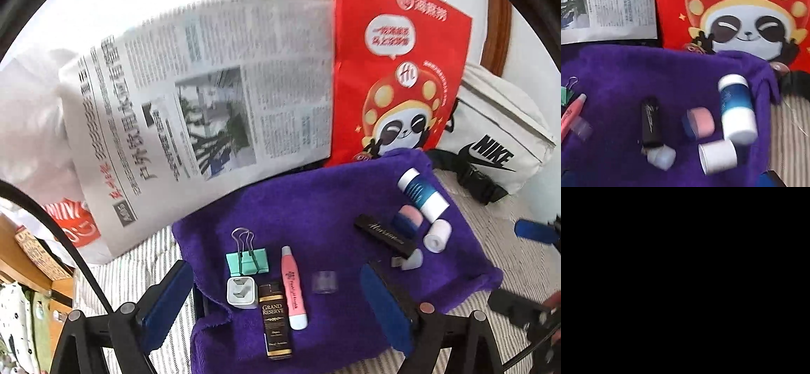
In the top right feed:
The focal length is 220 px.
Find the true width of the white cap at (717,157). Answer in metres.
0.034 metres
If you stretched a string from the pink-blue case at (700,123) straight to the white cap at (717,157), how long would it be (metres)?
0.046 metres
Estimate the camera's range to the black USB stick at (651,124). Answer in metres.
0.227 metres
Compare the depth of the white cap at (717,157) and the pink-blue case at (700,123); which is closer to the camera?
the white cap
